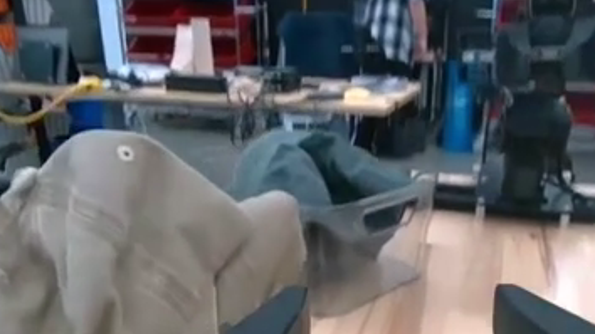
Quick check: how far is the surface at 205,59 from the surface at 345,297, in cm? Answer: They're about 265.2 centimeters apart.
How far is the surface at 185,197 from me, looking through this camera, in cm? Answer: 27.9 centimeters, roughly.
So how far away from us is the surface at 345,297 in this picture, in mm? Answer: Somewhere near 504 millimeters.
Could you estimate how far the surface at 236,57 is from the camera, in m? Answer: Depth: 4.903 meters.
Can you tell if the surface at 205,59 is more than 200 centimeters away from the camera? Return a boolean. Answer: True
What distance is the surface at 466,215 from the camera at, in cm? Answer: The surface at 466,215 sits about 70.7 centimeters away.
